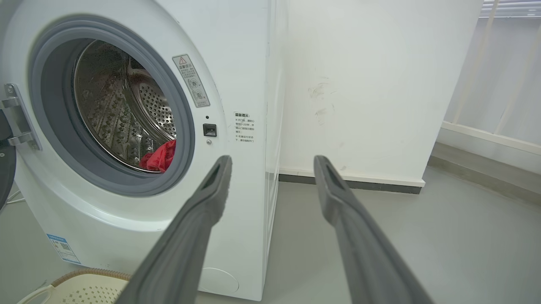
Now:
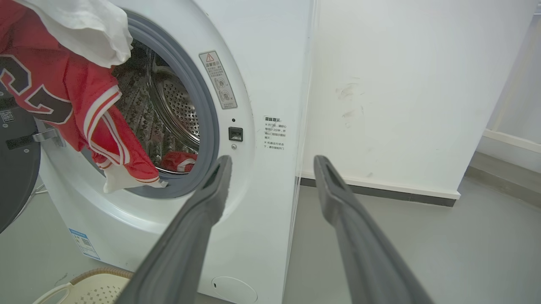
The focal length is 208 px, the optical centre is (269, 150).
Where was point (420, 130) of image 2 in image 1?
[385, 124]
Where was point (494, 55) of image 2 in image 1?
[447, 54]
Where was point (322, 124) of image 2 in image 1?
[297, 122]
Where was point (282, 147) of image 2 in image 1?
[251, 140]
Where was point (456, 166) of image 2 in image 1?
[419, 156]
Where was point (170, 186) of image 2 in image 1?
[148, 184]
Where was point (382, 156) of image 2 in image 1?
[353, 150]
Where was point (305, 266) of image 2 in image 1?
[285, 255]
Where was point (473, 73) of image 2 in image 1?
[428, 71]
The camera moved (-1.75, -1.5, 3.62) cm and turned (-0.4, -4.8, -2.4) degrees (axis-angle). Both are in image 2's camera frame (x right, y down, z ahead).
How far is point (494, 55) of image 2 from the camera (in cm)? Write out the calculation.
Match in image 1: (447, 54)
Lens distortion: too large to triangulate
Depth ≈ 64.0 cm
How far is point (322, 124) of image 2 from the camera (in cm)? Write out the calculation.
Match in image 1: (297, 122)
Lens distortion: small
Without the rotation = (297, 122) rotated by (0.4, 4.8, 2.4) degrees = (316, 122)
Shift in x = 316 - 322 = -6 px, too small to triangulate
Depth ≈ 89.3 cm
